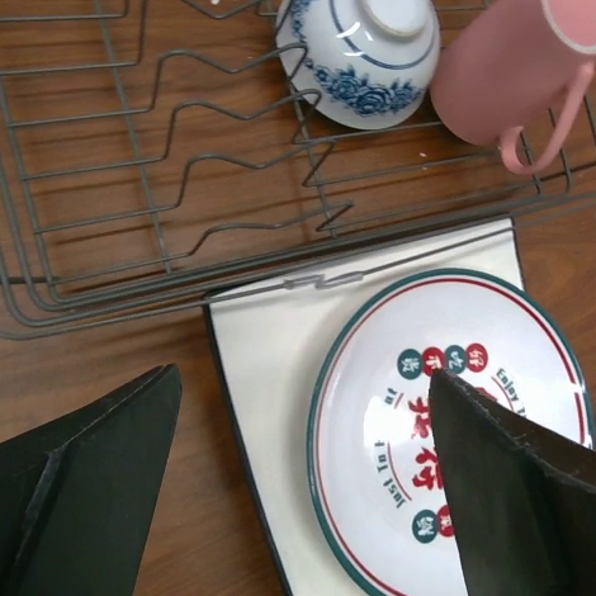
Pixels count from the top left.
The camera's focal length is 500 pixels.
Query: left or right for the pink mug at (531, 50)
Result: Right
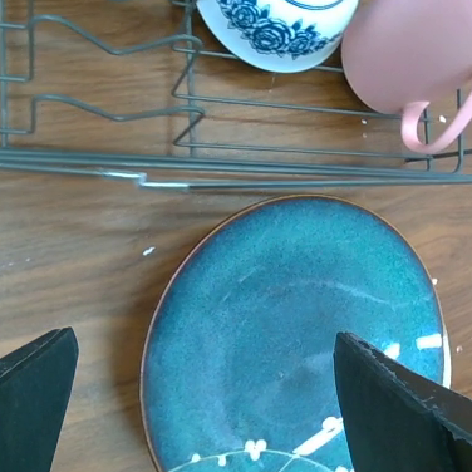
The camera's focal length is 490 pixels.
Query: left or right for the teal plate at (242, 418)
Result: Right
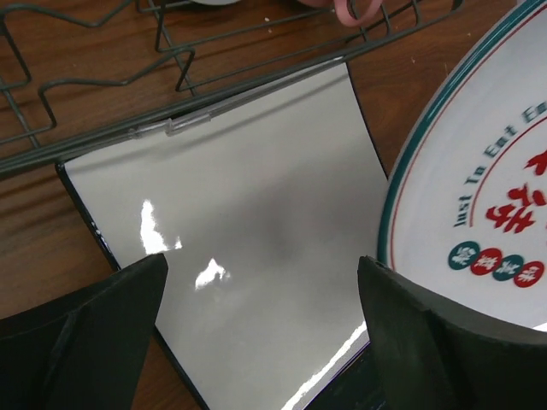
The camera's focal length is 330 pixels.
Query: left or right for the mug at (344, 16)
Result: Right
